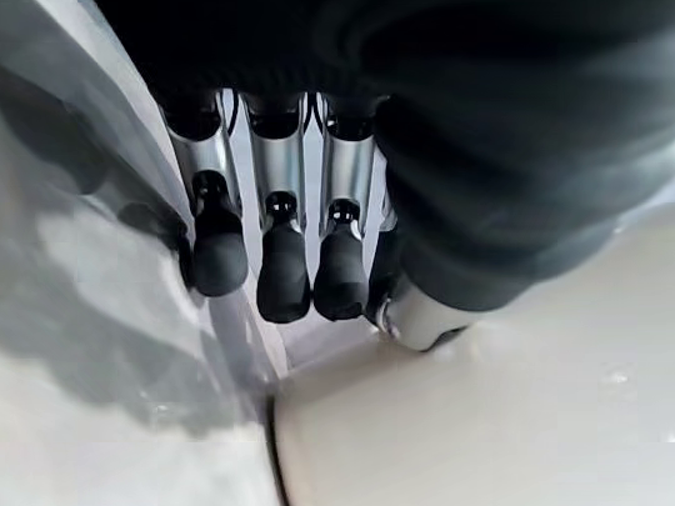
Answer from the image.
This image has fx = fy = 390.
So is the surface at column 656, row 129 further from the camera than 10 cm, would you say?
No
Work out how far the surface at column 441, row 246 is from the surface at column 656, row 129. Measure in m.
roughly 0.035 m
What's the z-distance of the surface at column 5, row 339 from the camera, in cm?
The depth is 5.8 cm.
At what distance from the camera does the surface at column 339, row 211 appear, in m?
The depth is 0.138 m.
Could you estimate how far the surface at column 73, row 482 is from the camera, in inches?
Approximately 2.3 in.
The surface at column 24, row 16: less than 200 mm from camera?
Yes
